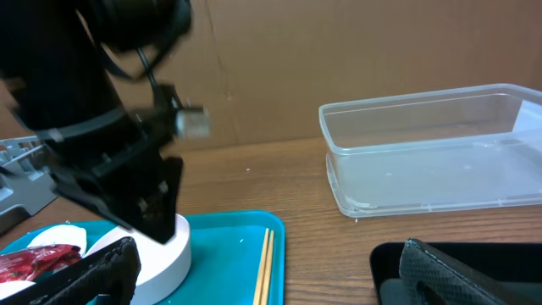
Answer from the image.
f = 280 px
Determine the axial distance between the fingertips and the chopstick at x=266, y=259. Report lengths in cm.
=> 16.7 cm more.
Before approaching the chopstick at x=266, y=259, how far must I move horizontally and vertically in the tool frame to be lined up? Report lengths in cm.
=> Move 0.4 cm to the left and 17.7 cm down.
